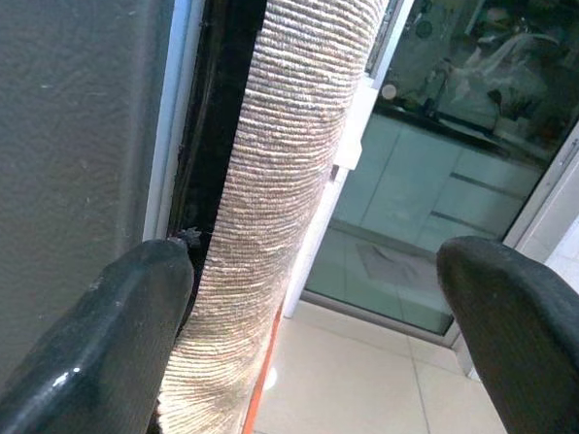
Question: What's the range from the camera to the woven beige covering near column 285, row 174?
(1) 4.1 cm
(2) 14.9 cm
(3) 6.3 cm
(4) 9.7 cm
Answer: 4

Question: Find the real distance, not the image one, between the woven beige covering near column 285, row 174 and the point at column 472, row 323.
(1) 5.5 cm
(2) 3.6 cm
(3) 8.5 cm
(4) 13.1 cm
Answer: 1

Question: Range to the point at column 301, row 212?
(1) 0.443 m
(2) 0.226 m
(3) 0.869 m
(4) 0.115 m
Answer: 4

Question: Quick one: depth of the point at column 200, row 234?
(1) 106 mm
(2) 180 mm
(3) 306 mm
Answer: 1

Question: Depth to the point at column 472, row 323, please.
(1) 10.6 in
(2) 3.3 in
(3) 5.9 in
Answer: 2

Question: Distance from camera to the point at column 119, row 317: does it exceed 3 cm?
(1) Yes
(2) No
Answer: 1

